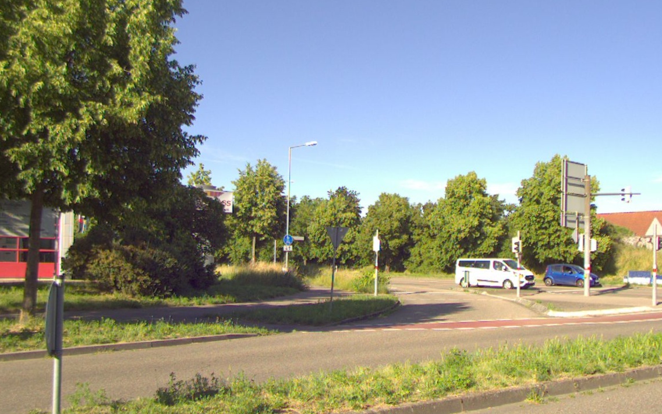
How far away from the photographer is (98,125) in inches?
388

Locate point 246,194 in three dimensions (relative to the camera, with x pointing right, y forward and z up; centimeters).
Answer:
(-591, 3970, 81)

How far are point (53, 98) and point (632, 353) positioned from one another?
9.76 metres

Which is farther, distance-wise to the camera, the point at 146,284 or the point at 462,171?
the point at 462,171

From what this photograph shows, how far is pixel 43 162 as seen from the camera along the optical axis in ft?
32.9

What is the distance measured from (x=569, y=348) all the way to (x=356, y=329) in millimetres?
5756

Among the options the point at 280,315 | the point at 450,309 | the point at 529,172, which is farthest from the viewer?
the point at 529,172

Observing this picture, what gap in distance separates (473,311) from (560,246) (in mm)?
43858

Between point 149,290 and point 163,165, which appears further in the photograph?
point 149,290

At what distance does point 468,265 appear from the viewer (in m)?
39.1

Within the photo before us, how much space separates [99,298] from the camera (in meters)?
17.3

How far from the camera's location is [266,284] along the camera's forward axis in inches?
1042

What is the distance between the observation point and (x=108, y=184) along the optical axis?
40.3ft

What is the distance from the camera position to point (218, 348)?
33.1ft

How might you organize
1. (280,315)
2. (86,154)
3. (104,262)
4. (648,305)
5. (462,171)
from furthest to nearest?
1. (462,171)
2. (648,305)
3. (104,262)
4. (280,315)
5. (86,154)

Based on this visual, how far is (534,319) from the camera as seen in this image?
53.5 feet

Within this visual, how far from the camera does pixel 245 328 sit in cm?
1313

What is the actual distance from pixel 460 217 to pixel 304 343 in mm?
56307

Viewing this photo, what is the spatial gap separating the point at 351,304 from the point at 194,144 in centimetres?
940

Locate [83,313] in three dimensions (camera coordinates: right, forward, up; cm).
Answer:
(-642, 1438, -266)

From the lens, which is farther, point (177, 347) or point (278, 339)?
point (278, 339)

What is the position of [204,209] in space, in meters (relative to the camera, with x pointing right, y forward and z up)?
(-5.55, 24.78, -0.08)

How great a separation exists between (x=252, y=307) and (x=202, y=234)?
8.77 metres
